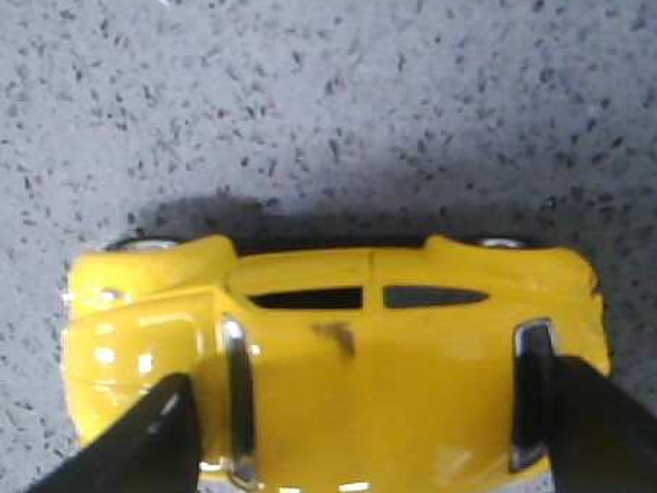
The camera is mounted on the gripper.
| the spot at pixel x=621, y=424 depth from viewpoint | 89 mm. |
| the spot at pixel x=538, y=242 compared to the spot at pixel x=309, y=351, nearer | The spot at pixel x=309, y=351. |
| depth reading for the spot at pixel x=514, y=113 | 143 mm. |
| nearest to cam (the spot at pixel x=654, y=311|the spot at pixel x=327, y=487) | The spot at pixel x=327, y=487. |
